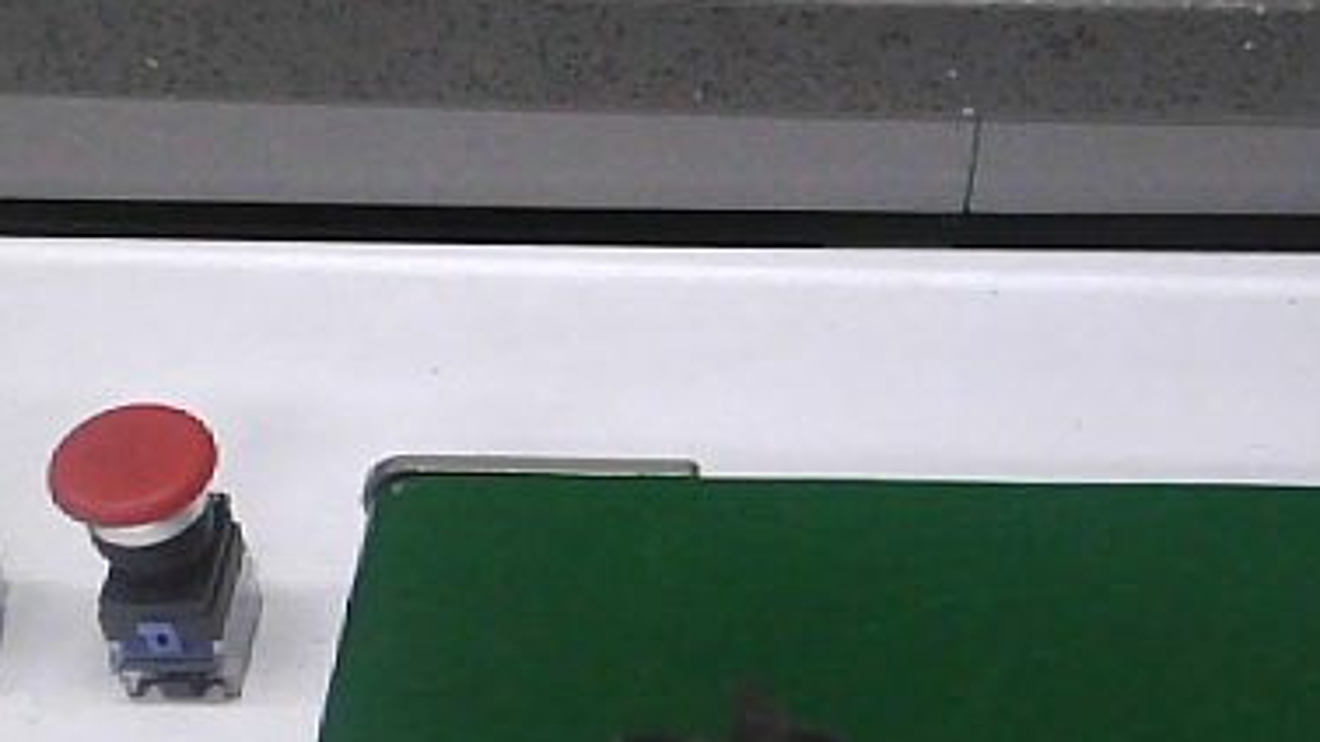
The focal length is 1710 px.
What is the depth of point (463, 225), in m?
0.578
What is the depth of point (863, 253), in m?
0.571
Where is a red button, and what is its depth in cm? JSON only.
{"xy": [131, 467], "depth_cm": 40.1}
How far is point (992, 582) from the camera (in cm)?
38.6
